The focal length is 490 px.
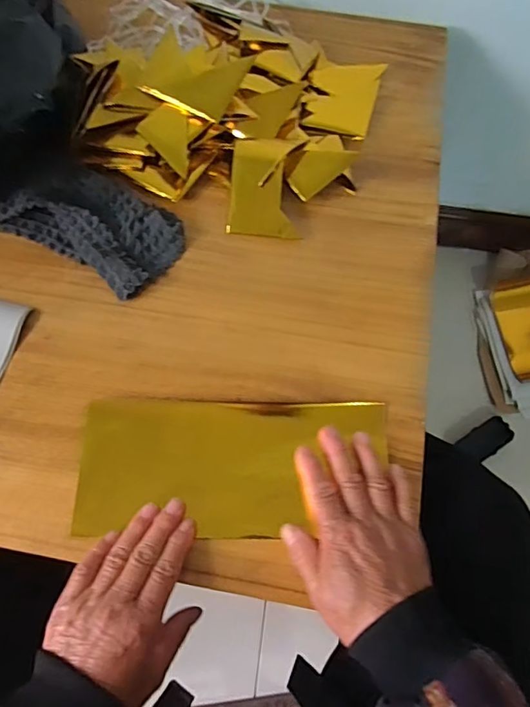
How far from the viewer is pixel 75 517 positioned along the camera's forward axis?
0.38m

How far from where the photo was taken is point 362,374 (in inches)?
16.83

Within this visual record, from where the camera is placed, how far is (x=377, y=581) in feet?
1.07

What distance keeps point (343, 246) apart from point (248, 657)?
634mm

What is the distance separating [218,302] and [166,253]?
0.245 feet

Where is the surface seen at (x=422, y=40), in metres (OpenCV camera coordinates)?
(0.191, -0.379, 0.590)

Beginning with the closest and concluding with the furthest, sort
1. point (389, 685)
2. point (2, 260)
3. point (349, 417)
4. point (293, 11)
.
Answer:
point (389, 685) < point (349, 417) < point (2, 260) < point (293, 11)

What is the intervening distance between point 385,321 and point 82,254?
0.29 meters

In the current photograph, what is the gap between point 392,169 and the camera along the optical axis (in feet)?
1.68

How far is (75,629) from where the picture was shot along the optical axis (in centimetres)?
32.4

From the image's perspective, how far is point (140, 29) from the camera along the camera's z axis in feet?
1.91

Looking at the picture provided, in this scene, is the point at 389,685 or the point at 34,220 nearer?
the point at 389,685

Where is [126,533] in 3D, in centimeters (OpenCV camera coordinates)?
(-10.4, 13.5, 36.6)

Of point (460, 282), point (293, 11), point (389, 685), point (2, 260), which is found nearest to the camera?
point (389, 685)

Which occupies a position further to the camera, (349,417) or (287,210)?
(287,210)

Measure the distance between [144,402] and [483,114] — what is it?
782 millimetres

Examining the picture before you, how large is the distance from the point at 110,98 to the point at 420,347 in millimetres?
385

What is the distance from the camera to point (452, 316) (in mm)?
959

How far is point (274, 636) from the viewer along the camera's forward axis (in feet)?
2.47

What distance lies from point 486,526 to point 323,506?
184mm

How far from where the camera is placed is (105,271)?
448 millimetres

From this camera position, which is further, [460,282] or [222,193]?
[460,282]

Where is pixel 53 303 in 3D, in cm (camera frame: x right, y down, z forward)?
(-19.6, -4.6, 45.1)
